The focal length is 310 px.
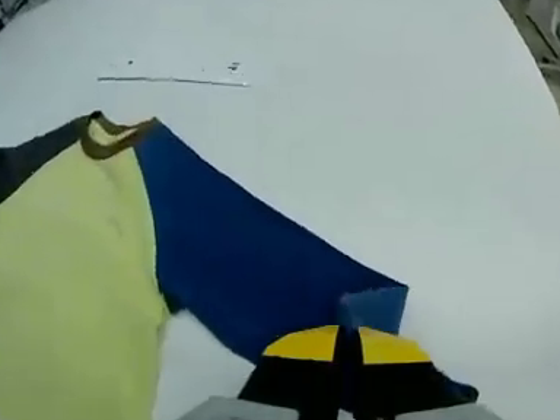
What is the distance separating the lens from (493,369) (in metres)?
0.178

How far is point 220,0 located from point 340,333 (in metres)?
0.629

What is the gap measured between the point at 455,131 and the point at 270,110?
212 millimetres

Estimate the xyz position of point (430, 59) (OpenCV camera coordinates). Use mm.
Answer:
(210, -218, 364)

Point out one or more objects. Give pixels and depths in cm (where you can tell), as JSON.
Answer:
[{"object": "blue sleeve", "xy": [245, 250], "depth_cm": 24.8}, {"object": "table", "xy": [413, 104], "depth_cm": 32.0}, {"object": "blue cuff", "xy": [372, 308]}, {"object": "collar", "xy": [115, 133], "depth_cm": 33.4}]

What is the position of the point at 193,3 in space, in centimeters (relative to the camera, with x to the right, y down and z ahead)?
(-20.3, -41.5, 51.8)

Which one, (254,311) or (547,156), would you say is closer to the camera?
(254,311)

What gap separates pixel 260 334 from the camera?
0.217 m

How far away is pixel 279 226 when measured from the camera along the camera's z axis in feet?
0.846

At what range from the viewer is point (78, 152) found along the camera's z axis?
0.331 m

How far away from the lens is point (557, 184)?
24.7 centimetres

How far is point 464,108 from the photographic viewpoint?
31.2 centimetres

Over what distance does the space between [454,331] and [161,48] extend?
21.40 inches

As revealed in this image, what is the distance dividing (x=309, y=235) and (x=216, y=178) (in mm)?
104

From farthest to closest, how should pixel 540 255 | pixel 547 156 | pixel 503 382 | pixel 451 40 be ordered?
pixel 451 40 → pixel 547 156 → pixel 540 255 → pixel 503 382

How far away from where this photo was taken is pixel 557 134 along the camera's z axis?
0.281 m

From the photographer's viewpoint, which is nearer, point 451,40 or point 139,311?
point 139,311

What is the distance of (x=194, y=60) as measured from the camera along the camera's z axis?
0.400 meters
